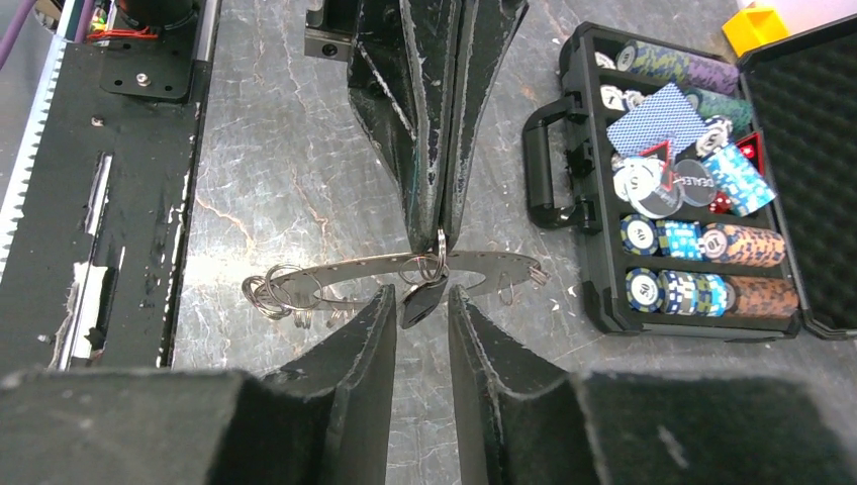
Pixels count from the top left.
Operator: Measure the sideways offset of the dark key from the jaws.
Robot: 0.3 cm right
